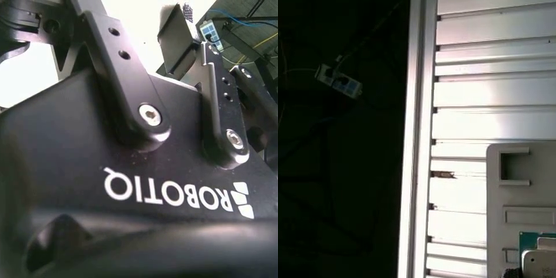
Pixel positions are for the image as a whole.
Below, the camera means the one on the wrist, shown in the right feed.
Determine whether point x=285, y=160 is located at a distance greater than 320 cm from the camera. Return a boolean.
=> false
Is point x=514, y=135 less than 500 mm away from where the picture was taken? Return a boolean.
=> true
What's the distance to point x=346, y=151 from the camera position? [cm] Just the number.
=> 134
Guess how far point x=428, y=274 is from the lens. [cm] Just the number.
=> 37
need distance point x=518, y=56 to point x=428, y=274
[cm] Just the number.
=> 27
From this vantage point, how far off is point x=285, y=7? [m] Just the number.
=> 1.51
